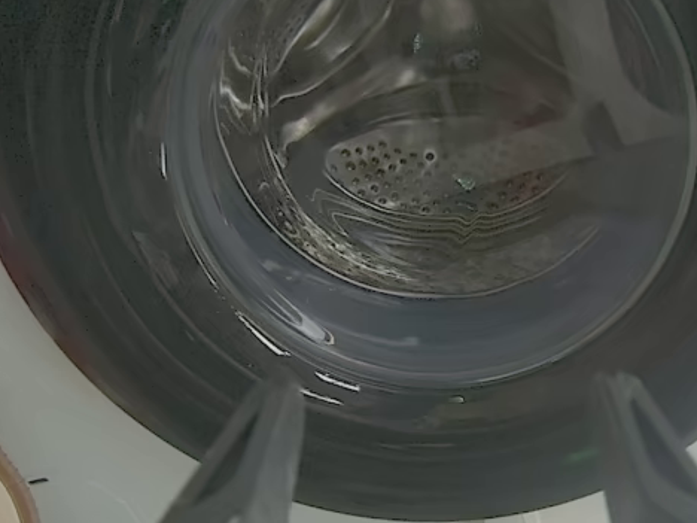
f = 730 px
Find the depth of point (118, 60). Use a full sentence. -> From the viewpoint of this photo, point (118, 60) is 16.5 inches away.
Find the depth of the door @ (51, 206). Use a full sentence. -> From the viewpoint of this photo, the door @ (51, 206) is 17.6 inches away.
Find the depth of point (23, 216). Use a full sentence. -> From the viewpoint of this photo, point (23, 216) is 17.7 inches away.
